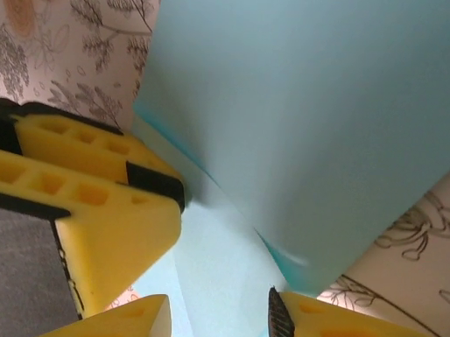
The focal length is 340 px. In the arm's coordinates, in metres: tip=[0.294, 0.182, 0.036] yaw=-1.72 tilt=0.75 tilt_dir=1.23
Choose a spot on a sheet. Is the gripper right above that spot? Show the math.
Sheet: at (328, 100)
Going straight down, the gripper lands at: (275, 268)
Gap right in the picture ≈ 0.015 m
Gap up in the picture ≈ 0.055 m
Picture right, in the arm's axes = (cos(yaw), sin(yaw)) = (cos(-1.72), sin(-1.72)) = (-0.149, -0.989)
Picture up, in the arm's axes = (-sin(yaw), cos(yaw)) = (0.989, -0.149)
Move = gap right * picture right + gap up * picture up = 0.015 * (-0.149, -0.989) + 0.055 * (0.989, -0.149) = (0.052, -0.023) m
Goal = tip + move = (0.294, 0.182) + (0.052, -0.023) = (0.346, 0.159) m
Length of the move = sqrt(0.052^2 + (-0.023)^2) = 0.057 m
Lined up (within 0.02 m)? 0.057 >= 0.02, so no
